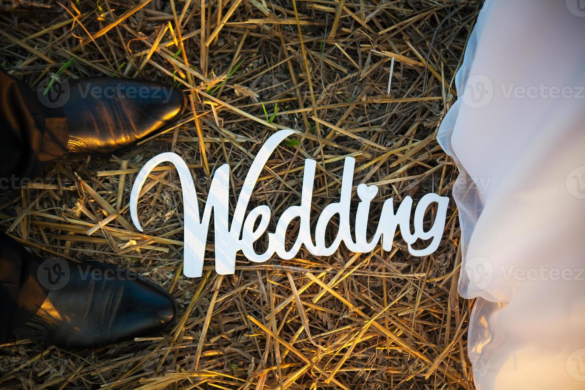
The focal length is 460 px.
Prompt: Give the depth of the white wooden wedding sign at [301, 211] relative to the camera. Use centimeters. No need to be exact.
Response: 59 centimeters.

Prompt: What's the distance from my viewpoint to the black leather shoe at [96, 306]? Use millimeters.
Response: 583 millimeters.

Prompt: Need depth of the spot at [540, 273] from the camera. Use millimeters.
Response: 513 millimeters.

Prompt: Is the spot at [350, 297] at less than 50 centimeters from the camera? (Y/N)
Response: N.

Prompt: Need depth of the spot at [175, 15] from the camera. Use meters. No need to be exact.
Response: 0.60 meters.

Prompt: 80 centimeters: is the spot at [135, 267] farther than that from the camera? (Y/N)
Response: N.

